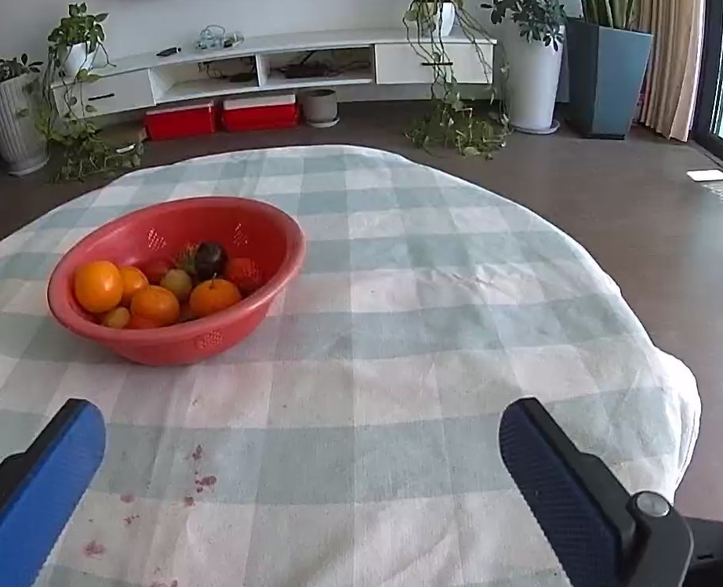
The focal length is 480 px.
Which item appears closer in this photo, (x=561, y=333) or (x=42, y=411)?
(x=42, y=411)

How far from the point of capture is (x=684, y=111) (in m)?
1.972

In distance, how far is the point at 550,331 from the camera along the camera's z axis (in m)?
0.344

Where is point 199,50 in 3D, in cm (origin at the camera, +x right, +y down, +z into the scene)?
(-71.2, -110.2, 189.0)

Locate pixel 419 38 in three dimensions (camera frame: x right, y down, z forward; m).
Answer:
(0.264, -1.042, 1.783)

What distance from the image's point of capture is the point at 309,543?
8.70 inches

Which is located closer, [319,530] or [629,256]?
[319,530]

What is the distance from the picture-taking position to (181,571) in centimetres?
20.2

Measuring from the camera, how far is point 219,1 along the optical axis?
1899 millimetres

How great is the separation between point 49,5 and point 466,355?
2580 mm

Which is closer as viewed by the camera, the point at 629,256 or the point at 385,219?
the point at 385,219

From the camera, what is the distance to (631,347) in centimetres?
31.8

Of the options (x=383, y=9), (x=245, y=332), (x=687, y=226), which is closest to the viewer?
(x=245, y=332)

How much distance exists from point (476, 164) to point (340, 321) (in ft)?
5.202

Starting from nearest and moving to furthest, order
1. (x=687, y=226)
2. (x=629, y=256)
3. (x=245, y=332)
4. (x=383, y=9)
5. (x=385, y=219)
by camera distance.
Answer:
(x=245, y=332) → (x=385, y=219) → (x=629, y=256) → (x=687, y=226) → (x=383, y=9)

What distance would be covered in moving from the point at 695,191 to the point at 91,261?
2.141 metres

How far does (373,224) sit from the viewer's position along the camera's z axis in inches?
18.67

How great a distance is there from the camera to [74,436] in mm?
87

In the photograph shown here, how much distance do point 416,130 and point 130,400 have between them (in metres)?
1.933

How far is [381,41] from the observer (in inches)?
70.63

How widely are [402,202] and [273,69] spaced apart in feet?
6.040

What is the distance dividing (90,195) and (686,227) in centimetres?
177.0

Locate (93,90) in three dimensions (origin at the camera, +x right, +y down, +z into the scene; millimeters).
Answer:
(-1176, -905, 1764)
